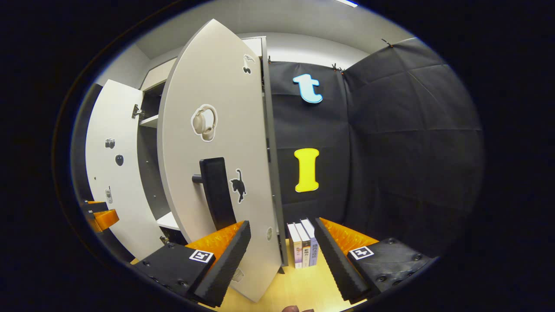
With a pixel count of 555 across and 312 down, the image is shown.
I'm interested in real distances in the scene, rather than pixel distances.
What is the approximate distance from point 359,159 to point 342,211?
0.469m

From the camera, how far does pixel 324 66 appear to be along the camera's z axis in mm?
848

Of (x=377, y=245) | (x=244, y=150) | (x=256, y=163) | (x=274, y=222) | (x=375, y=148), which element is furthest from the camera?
(x=375, y=148)

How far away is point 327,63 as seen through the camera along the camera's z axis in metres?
0.856

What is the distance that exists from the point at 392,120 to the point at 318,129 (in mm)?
477

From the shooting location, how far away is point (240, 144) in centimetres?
22.9

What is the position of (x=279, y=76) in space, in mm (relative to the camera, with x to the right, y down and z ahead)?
(5, -650, 800)

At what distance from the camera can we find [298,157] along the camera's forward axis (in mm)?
848

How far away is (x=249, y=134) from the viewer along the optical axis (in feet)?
0.851

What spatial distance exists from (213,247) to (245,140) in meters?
0.203

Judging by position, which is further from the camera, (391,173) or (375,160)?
(375,160)

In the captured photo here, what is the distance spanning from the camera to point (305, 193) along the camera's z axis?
87.0cm

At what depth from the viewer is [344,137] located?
878 millimetres

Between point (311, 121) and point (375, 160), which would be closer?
point (375, 160)

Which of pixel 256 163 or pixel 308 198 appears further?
pixel 308 198

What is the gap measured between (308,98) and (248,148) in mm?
758

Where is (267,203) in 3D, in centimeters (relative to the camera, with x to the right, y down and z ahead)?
(-2.6, 11.7, 31.1)

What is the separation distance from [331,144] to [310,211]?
544mm

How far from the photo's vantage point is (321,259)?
0.492 metres

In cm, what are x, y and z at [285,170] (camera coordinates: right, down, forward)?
(4.4, 8.0, 84.1)

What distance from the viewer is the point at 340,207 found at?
3.015 feet

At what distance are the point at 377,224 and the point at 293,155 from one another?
0.754m

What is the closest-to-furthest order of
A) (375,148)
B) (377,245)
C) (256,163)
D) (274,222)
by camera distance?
(377,245), (256,163), (274,222), (375,148)
